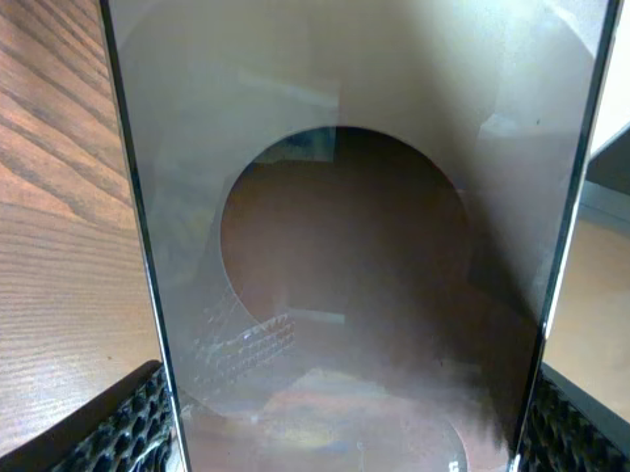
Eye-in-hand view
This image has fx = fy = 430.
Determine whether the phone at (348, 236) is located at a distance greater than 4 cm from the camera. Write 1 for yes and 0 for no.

1

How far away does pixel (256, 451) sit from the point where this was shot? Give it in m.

Roughly 0.099 m from the viewpoint.

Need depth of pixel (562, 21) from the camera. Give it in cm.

5.9 cm from the camera.

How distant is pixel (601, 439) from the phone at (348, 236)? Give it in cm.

I'd say 5.1 cm.

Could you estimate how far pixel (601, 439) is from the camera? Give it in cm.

5.8 cm or so.

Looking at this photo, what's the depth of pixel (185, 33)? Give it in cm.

Somewhere near 7.1 cm.

